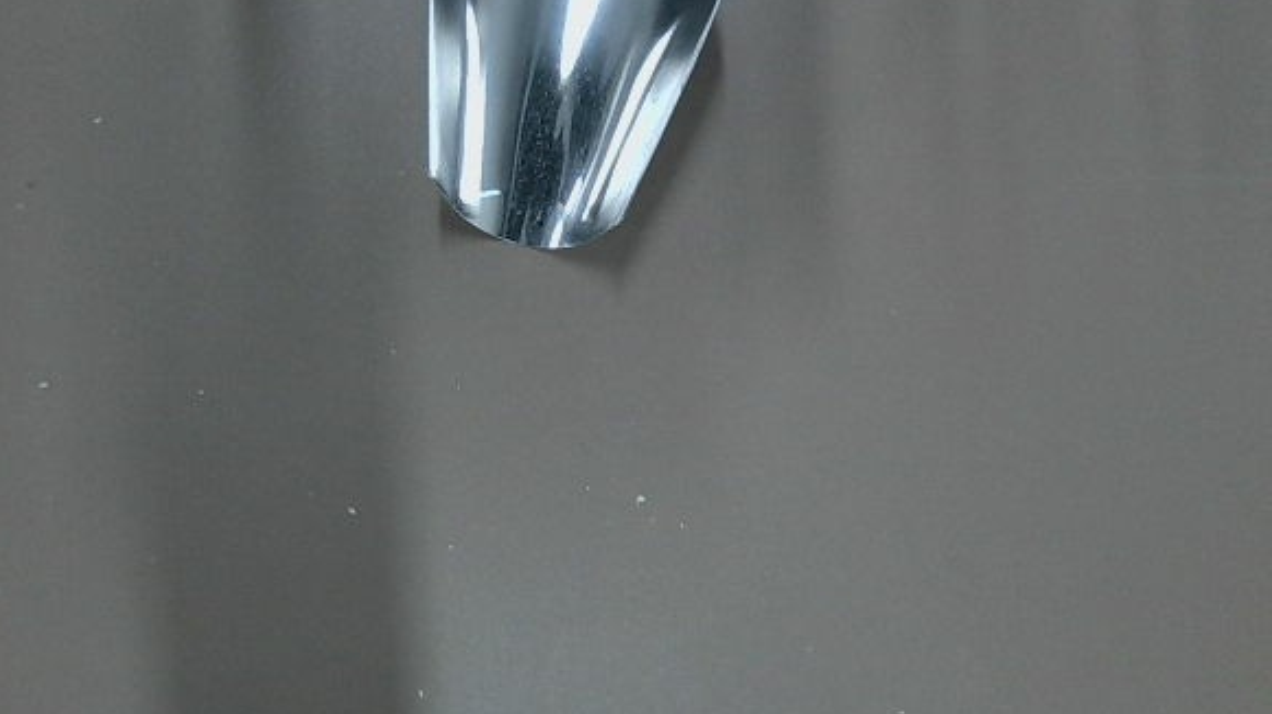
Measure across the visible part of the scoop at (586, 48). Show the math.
Real size ≈ 8.9 cm
Opposite edges: (430, 48), (699, 48)
Apparent size = 699 - 430 = 269 px
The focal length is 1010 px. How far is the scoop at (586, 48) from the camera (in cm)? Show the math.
Depth = focal length · real size / apparent size = 1010 · 8.9 / 269 = 33.4 cm
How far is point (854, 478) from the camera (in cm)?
36.1
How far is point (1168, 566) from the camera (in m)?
0.36
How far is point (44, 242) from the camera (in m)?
0.36
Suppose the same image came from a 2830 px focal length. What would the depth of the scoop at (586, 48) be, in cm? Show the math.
Depth = focal length · real size / apparent size = 2830 · 8.9 / 269 = 93.6 cm
